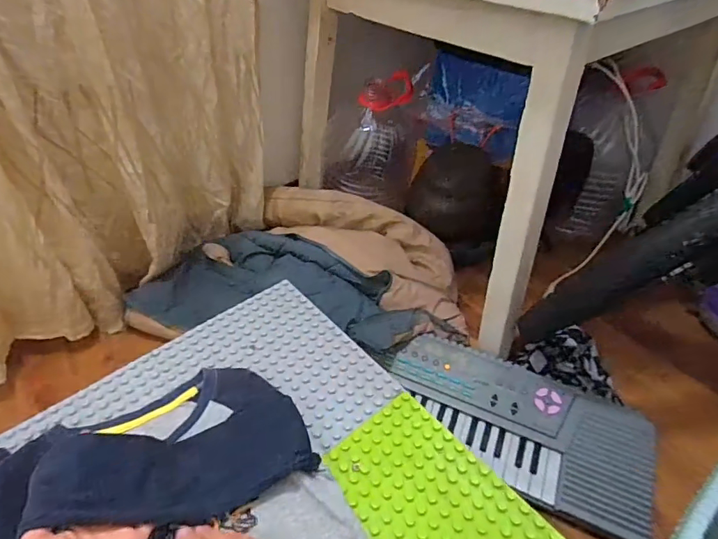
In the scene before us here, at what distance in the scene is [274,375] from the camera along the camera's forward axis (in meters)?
0.58

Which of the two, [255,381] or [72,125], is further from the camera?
[72,125]

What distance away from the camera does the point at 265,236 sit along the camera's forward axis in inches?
41.28

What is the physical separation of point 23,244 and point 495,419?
0.88 m

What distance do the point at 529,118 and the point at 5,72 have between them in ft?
2.56

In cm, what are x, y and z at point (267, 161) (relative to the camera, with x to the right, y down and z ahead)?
(-25.1, -29.6, 122.0)

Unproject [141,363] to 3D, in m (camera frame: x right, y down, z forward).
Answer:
(-0.285, 0.121, 0.590)

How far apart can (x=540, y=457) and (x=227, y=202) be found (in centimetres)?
81.4

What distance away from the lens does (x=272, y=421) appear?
1.706 ft

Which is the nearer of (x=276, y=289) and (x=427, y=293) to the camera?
(x=276, y=289)

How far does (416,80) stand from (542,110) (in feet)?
1.83

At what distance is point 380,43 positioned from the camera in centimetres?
98.3

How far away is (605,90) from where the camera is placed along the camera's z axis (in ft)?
3.31

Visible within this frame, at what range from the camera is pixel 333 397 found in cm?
56.9

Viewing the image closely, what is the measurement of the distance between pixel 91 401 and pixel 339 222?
25.81 inches

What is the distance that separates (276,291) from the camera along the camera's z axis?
2.274 ft

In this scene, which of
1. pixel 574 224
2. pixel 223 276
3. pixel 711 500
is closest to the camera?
pixel 711 500

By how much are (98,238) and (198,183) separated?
0.24 meters

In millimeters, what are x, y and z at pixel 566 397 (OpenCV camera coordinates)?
(362, 222, 864)

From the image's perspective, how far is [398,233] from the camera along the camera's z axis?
41.04 inches

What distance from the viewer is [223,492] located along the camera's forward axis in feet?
1.54

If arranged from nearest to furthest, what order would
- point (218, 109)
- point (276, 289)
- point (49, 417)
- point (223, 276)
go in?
point (49, 417) → point (276, 289) → point (218, 109) → point (223, 276)

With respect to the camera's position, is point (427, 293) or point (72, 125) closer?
point (72, 125)
